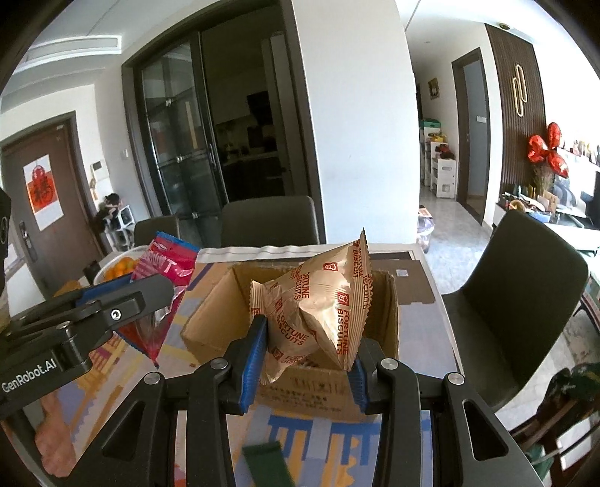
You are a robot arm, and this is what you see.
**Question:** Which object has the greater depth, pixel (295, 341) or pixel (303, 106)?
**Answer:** pixel (303, 106)

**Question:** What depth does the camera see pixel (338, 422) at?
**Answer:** 249 mm

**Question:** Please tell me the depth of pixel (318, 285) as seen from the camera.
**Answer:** 100 mm

